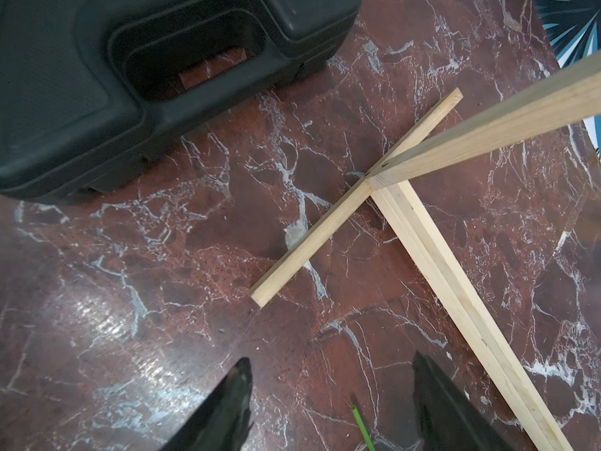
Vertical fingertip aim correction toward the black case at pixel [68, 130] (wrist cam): up
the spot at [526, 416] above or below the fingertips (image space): below
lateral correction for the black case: left
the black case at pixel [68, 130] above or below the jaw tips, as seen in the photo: above
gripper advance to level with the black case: 0.06 metres
